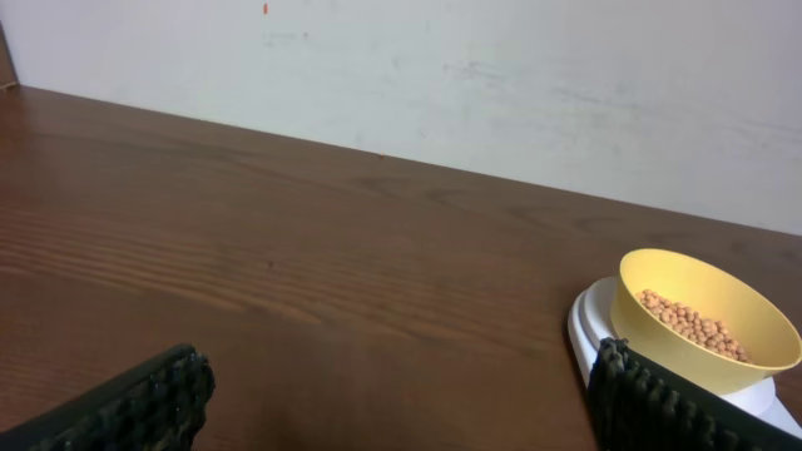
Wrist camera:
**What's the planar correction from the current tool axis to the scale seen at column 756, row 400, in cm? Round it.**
24 to the right, 16 down

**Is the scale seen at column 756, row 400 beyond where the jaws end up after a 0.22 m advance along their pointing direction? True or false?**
false

